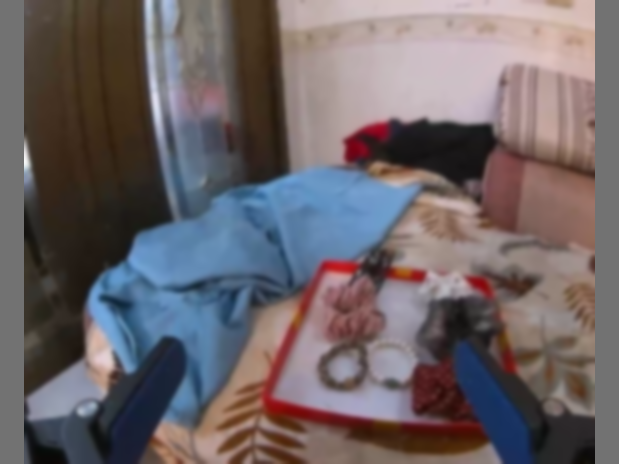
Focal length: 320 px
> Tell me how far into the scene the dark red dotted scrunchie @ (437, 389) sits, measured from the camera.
Approximately 26.0 cm.
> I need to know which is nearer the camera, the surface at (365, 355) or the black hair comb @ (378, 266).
Going with the surface at (365, 355).
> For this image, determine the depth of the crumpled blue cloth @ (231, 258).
Looks like 46.0 cm.
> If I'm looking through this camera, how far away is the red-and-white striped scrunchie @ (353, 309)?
It's roughly 38.1 cm from the lens.
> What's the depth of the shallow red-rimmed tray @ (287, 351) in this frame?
The depth is 35.1 cm.
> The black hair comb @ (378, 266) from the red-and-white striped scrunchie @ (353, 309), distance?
That's roughly 9.6 cm.
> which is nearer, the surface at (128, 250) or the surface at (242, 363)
I'd say the surface at (242, 363).
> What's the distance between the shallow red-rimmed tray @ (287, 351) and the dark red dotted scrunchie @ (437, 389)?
Around 17.5 cm, point to point.
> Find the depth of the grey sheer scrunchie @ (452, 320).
I'd estimate 33.8 cm.
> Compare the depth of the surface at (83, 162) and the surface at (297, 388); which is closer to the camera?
It's the surface at (297, 388).
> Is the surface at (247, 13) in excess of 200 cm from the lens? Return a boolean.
false
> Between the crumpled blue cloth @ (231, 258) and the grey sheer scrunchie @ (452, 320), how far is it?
Approximately 31.8 cm.
